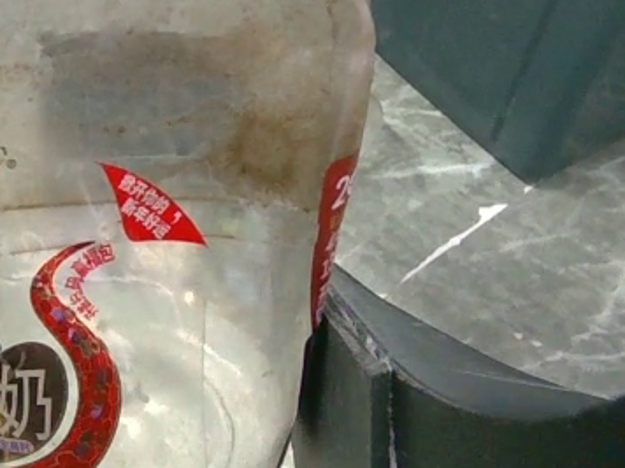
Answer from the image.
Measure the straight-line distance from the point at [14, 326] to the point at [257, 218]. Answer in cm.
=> 3.2 cm
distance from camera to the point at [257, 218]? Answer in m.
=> Approximately 0.092 m.
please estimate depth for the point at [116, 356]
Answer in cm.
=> Maybe 9.3 cm.
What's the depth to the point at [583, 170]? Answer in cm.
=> Roughly 58.0 cm.
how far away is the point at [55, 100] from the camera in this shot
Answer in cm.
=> About 7.7 cm.
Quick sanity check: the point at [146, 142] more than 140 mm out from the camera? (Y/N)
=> N
